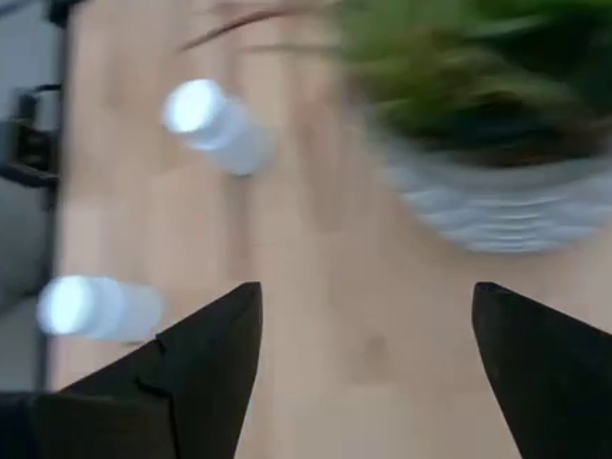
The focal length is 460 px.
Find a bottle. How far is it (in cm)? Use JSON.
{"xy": [204, 116], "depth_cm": 27.4}
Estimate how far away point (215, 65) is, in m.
0.374
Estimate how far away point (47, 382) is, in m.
0.357
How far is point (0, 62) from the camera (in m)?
1.934
